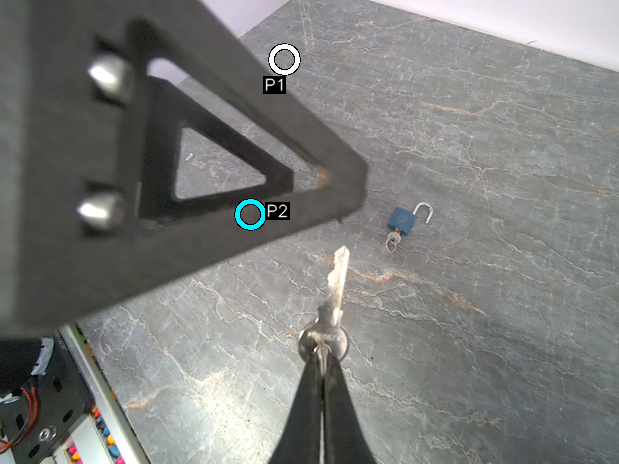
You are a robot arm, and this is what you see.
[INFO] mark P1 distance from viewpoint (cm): 48
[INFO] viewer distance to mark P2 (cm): 6
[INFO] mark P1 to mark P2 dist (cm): 51
